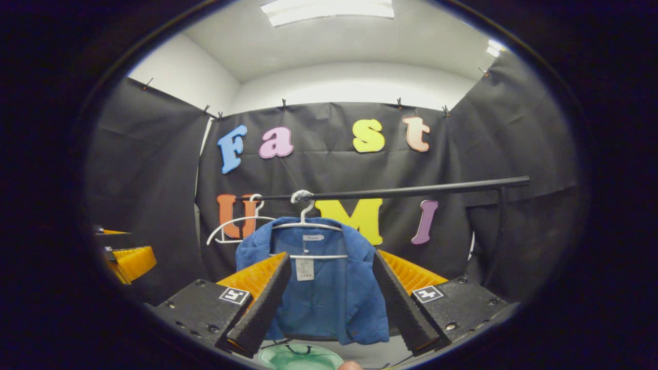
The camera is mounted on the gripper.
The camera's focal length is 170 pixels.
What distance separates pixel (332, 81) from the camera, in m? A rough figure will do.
1.55 m.
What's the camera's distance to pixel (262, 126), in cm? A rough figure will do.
95 cm.
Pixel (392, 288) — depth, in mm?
93 mm.
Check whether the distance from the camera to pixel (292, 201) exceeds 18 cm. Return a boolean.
True
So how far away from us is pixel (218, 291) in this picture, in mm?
63 mm.
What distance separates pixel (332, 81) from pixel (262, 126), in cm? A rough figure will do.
121 cm.
